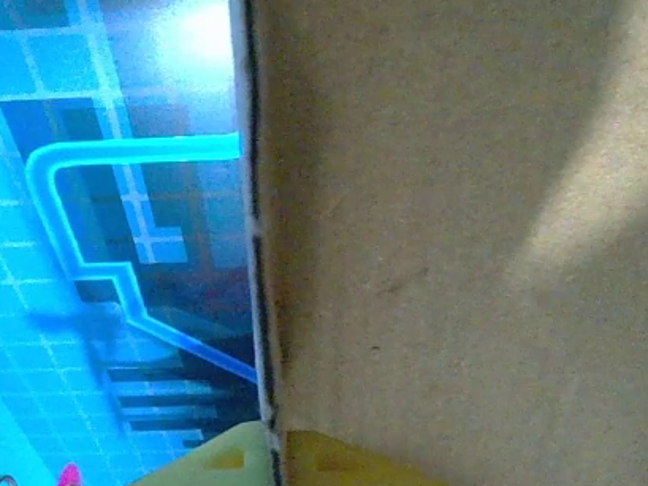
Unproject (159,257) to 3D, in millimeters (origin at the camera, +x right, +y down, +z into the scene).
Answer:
(-114, 10, 420)

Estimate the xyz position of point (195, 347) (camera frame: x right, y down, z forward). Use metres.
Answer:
(-0.104, 0.085, 0.496)

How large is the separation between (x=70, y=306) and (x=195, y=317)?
94 mm

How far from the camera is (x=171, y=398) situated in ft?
1.803

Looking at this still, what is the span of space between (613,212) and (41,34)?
0.283m

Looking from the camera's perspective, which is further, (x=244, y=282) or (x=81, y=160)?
(x=244, y=282)

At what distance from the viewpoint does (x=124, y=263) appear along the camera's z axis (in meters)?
0.423

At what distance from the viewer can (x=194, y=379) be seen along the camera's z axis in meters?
0.530

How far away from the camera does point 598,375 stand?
0.468ft

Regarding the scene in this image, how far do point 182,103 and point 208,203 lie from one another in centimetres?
7.4

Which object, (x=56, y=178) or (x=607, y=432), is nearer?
(x=607, y=432)

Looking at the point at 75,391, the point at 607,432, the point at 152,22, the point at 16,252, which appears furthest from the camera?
the point at 75,391

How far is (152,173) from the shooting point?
0.368 m

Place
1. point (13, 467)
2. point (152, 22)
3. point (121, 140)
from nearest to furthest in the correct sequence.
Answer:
point (152, 22)
point (121, 140)
point (13, 467)

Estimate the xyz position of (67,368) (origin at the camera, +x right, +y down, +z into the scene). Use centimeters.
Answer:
(-21.7, 10.6, 50.9)

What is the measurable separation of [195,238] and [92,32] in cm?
15.2

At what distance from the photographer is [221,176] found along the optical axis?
372 millimetres

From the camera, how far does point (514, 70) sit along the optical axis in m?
0.107

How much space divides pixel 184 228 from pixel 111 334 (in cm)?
13.7

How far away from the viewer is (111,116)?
1.106ft

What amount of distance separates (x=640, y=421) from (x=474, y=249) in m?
0.069

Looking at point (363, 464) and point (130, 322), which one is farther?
point (130, 322)

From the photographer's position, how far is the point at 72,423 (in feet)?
1.878
